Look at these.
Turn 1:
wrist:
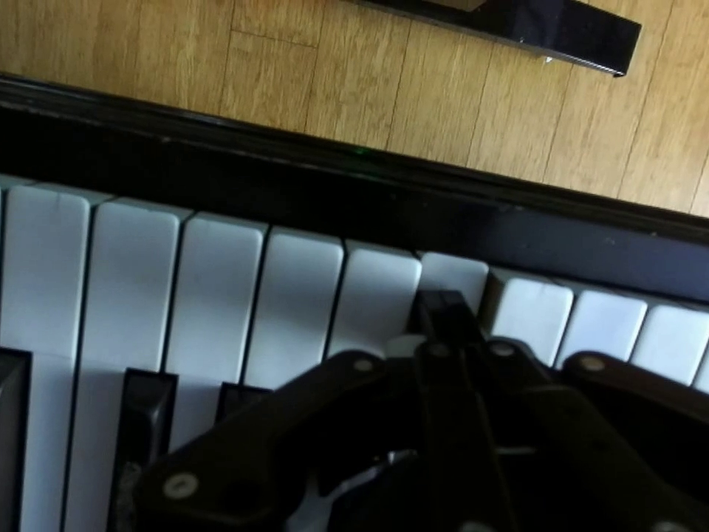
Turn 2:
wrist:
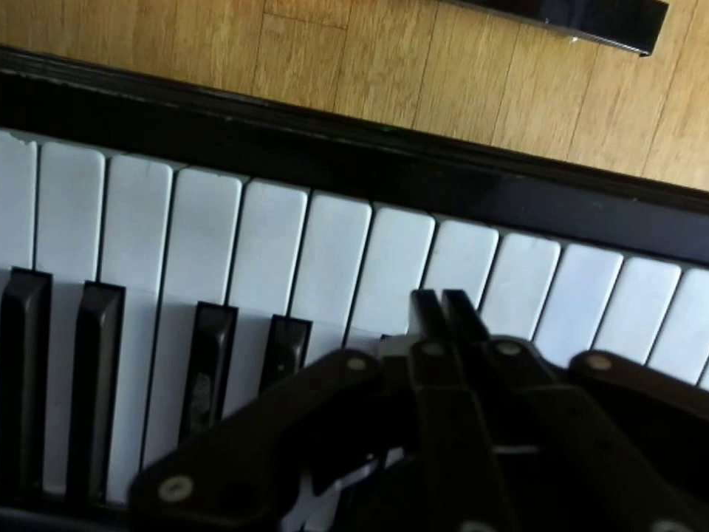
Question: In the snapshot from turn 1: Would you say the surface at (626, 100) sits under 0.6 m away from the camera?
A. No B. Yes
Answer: A

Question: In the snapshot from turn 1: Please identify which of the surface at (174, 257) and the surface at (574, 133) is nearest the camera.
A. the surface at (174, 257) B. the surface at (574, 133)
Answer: A

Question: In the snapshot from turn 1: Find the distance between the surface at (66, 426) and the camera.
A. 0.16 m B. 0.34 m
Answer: A

